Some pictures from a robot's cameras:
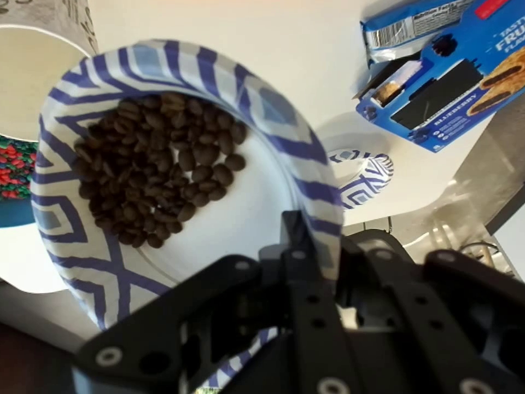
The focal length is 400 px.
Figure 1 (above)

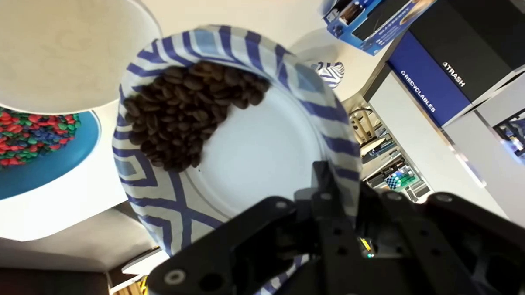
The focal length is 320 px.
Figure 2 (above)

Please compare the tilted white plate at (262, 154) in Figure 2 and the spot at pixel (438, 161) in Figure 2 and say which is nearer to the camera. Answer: tilted white plate at (262, 154) in Figure 2
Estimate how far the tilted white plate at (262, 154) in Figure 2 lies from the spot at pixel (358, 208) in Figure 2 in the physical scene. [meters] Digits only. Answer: 0.09
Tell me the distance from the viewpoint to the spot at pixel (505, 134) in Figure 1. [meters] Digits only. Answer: 2.03
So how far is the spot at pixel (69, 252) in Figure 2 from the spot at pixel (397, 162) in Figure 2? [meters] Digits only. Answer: 3.63
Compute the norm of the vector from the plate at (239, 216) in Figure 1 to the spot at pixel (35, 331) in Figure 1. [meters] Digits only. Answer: 1.66
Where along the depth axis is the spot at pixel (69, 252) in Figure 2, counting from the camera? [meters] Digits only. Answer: 1.59
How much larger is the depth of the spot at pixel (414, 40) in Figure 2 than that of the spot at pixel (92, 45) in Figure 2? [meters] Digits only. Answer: 2.07
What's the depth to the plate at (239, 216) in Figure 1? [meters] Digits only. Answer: 0.19
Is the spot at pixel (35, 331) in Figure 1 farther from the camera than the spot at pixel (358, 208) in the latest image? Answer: yes
